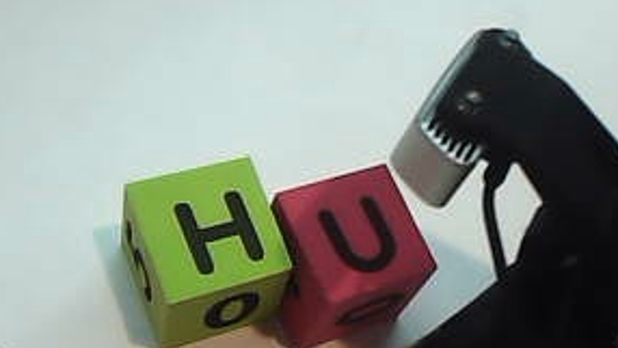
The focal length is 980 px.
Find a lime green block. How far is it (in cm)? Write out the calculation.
Position in the image: (204, 243)
Endpoints: (179, 171), (231, 327)
Span in the image = √((231 - 179)² + (327 - 171)²) = 164 px
True span ≈ 6.5 cm
Depth = focal length × true span / span in the image = 980 × 6.5 / 164 = 38.8 cm
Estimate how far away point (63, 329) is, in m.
0.391
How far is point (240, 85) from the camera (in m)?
0.460
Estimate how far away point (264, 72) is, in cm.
46.6
